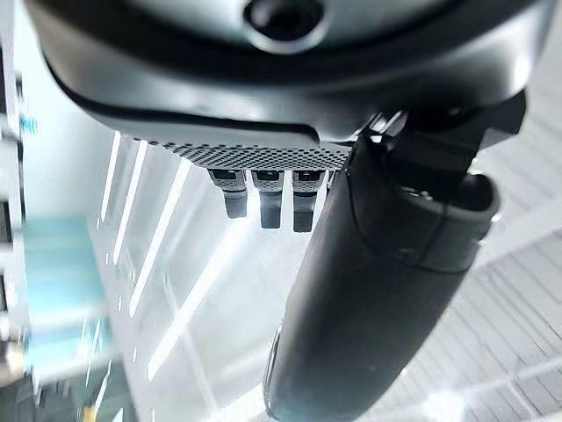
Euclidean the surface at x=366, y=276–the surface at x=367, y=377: 4 centimeters.
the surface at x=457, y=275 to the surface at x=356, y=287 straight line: 2 centimeters.
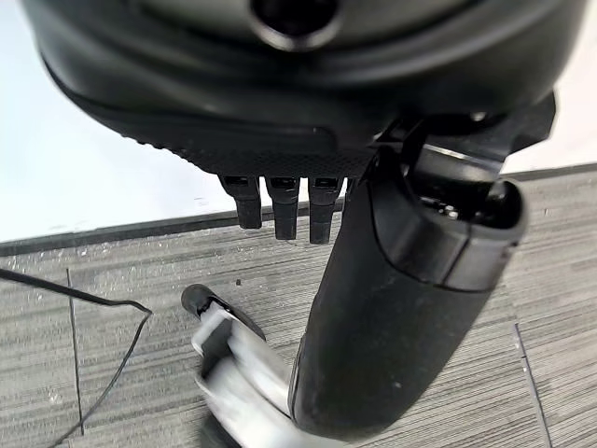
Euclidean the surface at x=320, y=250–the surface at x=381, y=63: 59 centimeters.
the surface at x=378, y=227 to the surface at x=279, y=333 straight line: 56 centimeters.
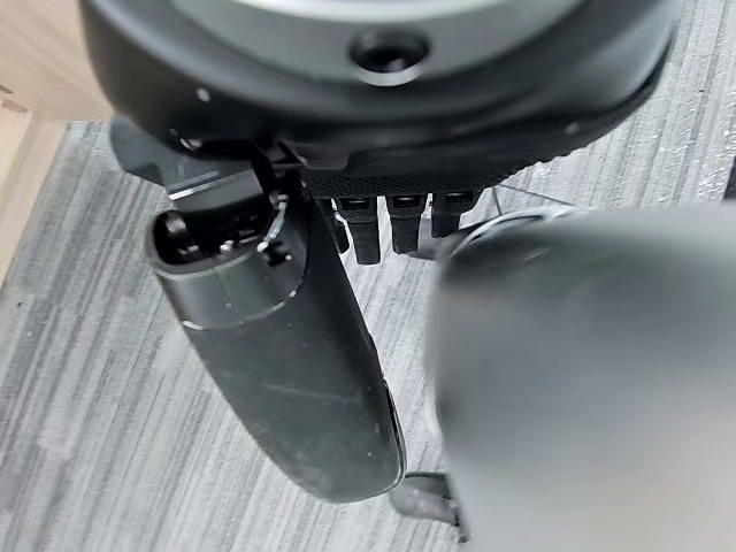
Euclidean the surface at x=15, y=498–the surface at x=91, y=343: 36 centimeters.
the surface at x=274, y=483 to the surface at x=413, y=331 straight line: 36 centimeters.
